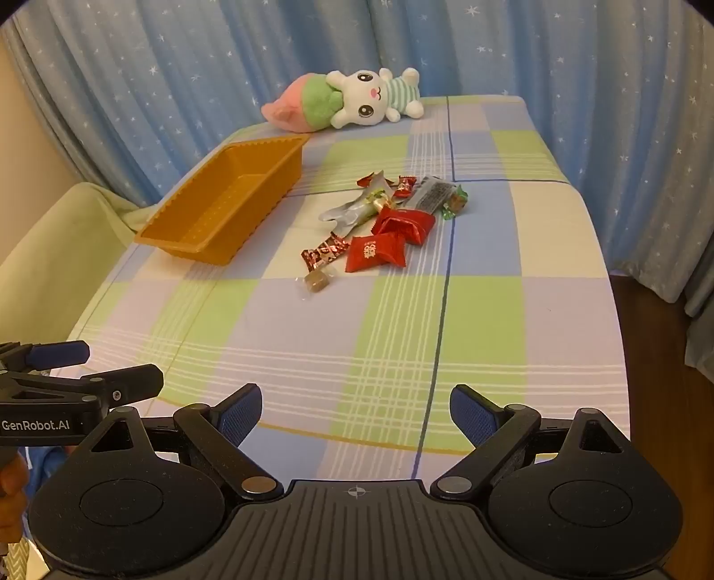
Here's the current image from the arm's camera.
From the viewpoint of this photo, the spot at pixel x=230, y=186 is 57 cm away.
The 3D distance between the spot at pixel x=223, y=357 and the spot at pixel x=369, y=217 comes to 24 cm.
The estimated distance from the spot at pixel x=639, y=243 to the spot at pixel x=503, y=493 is 136 cm.
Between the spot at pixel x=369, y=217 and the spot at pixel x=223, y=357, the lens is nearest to the spot at pixel x=223, y=357.
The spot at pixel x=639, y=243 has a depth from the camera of 89 cm.
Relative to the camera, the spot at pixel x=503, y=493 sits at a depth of 5 cm.
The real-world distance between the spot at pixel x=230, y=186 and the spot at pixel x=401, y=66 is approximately 51 cm.
